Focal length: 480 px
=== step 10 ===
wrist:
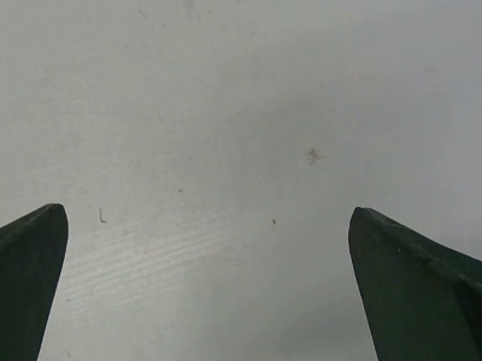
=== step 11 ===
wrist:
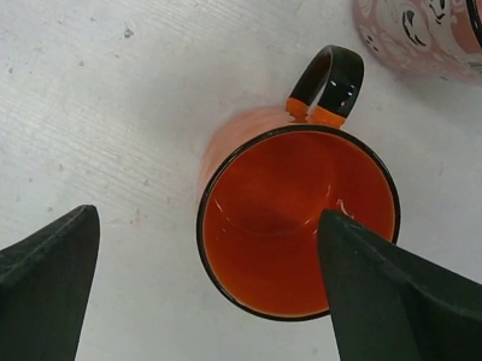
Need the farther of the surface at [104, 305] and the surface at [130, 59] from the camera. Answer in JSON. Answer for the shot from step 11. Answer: {"value": "surface at [104, 305]"}
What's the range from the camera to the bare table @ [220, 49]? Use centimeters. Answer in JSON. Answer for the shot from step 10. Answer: {"value_cm": 32.7}
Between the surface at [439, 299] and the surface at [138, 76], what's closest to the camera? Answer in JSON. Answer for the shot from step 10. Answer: {"value": "surface at [439, 299]"}
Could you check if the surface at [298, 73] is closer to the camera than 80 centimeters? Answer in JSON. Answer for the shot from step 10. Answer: {"value": true}
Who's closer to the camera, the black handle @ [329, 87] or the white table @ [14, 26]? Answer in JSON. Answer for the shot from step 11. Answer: {"value": "black handle"}
